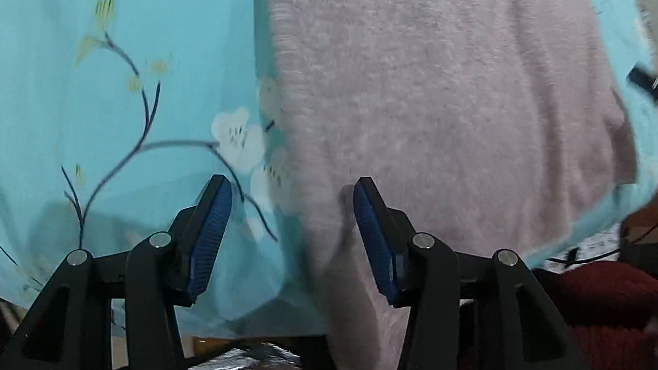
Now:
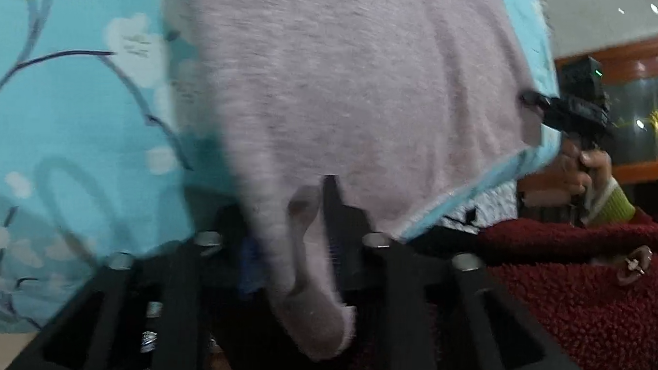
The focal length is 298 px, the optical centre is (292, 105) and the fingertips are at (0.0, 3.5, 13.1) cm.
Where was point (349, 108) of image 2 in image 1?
[432, 185]
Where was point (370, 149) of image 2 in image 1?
[451, 220]
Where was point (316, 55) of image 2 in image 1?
[403, 136]
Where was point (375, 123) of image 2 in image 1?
[459, 196]
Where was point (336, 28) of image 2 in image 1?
[425, 106]
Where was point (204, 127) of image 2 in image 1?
[291, 204]
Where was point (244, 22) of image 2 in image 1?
[332, 111]
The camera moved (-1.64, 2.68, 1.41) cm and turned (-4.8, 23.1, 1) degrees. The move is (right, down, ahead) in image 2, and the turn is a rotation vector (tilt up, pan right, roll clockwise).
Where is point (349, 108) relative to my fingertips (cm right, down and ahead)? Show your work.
In image 1: (432, 185)
Lens distortion: too large to triangulate
Depth by eye ≈ 15.0 cm
Right of the camera = (x - centre x) * depth / focal length = (349 - 292) * 15.0 / 298 = 2.9 cm
Down from the camera = (y - centre y) * depth / focal length = (108 - 105) * 15.0 / 298 = 0.2 cm
Offset = (right, down, depth) - fingertips = (2.9, 0.2, 15.0) - (0.0, 3.5, 13.1) = (2.9, -3.3, 1.9) cm
Is that point where the fingertips would close? no
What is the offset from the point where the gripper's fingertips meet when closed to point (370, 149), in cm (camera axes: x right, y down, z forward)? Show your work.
In image 1: (451, 220)
Lens distortion: too large to triangulate
Depth by eye ≈ 15.4 cm
Right of the camera ≈ 4.2 cm
Down from the camera ≈ 2.4 cm
Offset = (right, down, depth) - fingertips = (4.2, 2.4, 15.4) - (0.0, 3.5, 13.1) = (4.2, -1.1, 2.3) cm
Is that point where the fingertips would close? no
